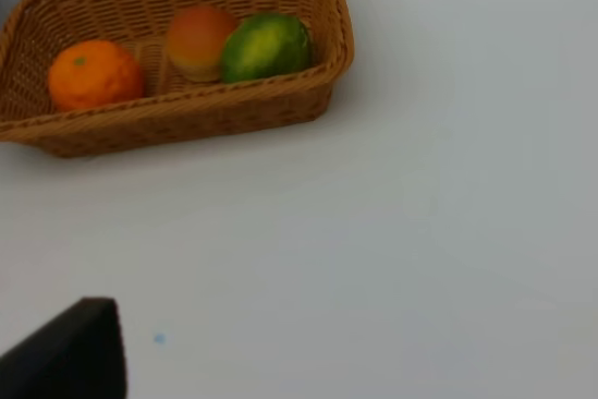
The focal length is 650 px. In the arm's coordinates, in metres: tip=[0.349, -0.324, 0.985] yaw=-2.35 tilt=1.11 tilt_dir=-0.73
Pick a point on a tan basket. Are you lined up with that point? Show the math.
Tan basket: pixel (175, 115)
Going straight down, the gripper lands: below the picture
Offset right in the picture ≈ -0.147 m
Offset up in the picture ≈ 0.282 m
Picture right, in the arm's axes = (cos(yaw), sin(yaw)) = (cos(-2.35), sin(-2.35)) = (-0.703, -0.711)
Picture up, in the arm's axes = (-sin(yaw), cos(yaw)) = (0.711, -0.703)
Move = offset right × picture right + offset up × picture up = -0.147 × (-0.703, -0.711) + 0.282 × (0.711, -0.703) = (0.304, -0.094) m
Goal = tip + move = (0.349, -0.324) + (0.304, -0.094) = (0.653, -0.418) m
Length of the move = √(0.304² + (-0.094)²) = 0.318 m
Lined up (within 0.02 m)? 0.318 ≥ 0.02, so no
